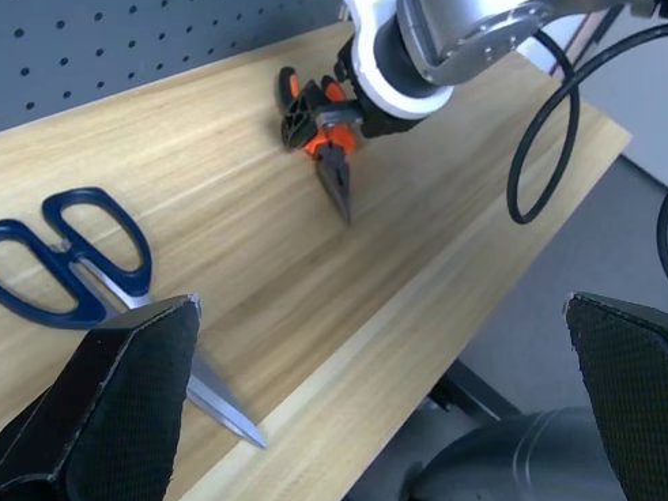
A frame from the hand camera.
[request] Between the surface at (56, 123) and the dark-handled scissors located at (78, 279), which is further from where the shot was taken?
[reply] surface at (56, 123)
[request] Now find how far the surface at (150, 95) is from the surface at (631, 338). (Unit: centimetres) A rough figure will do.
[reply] 37
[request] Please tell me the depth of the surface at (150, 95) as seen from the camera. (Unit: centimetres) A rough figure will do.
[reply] 38
